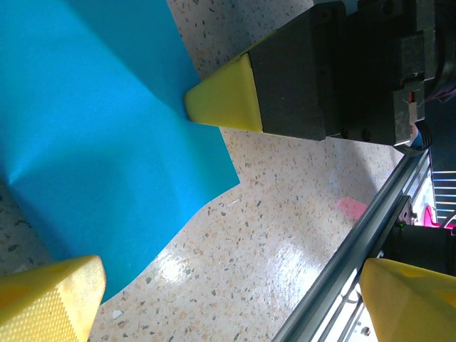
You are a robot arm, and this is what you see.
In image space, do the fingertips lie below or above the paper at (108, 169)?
Below.
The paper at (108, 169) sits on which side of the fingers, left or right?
Left.
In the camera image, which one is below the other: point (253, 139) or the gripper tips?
The gripper tips.
